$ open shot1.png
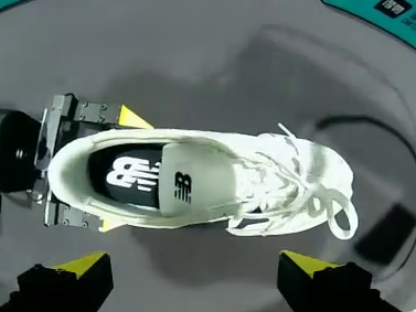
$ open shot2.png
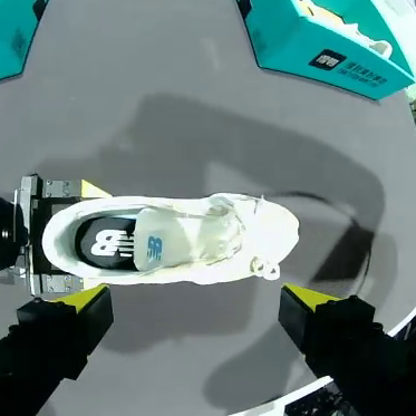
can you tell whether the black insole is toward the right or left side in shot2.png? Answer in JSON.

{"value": "left"}

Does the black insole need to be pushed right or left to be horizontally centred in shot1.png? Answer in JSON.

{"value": "right"}

